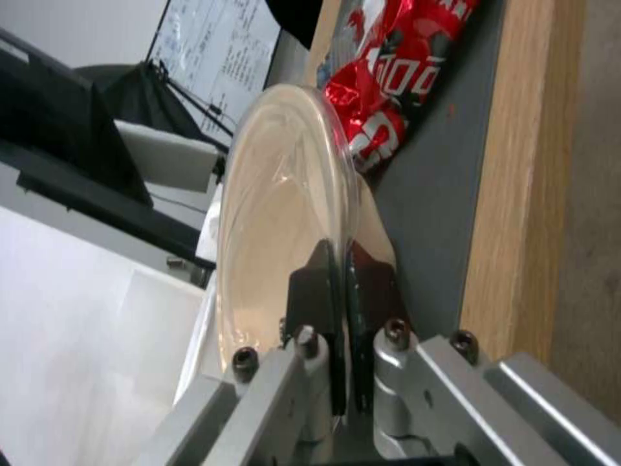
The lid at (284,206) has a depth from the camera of 185 millimetres.
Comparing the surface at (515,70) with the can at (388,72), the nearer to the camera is the surface at (515,70).
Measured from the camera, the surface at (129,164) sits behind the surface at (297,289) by 867 millimetres.
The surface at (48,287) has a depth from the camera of 602 millimetres.
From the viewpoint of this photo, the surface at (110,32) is 2508 millimetres away.
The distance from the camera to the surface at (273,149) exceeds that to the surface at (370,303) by 79 millimetres.
